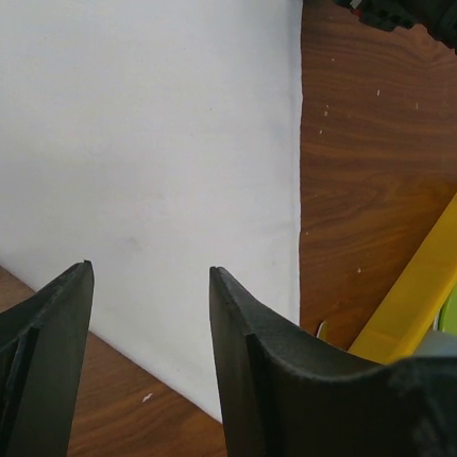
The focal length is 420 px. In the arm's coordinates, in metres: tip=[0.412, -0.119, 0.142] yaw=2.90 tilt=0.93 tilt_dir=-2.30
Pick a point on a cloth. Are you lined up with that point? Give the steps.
Cloth: at (77, 103)
Where the gripper would land if it went straight down: (45, 235)
Error right in the picture ≈ 0.020 m
Error up in the picture ≈ 0.082 m
Picture right, in the arm's axes = (cos(yaw), sin(yaw)) = (cos(2.90), sin(2.90)) = (-0.971, 0.239)
Picture up, in the arm's axes = (-sin(yaw), cos(yaw)) = (-0.239, -0.971)
Move = error right × picture right + error up × picture up = 0.020 × (-0.971, 0.239) + 0.082 × (-0.239, -0.971) = (-0.039, -0.075) m
New position = tip + move = (0.412, -0.119) + (-0.039, -0.075) = (0.373, -0.194) m
Distance to move = √((-0.039)² + (-0.075)²) = 0.085 m
Lined up (within 0.02 m)? 0.085 ≥ 0.02, so no
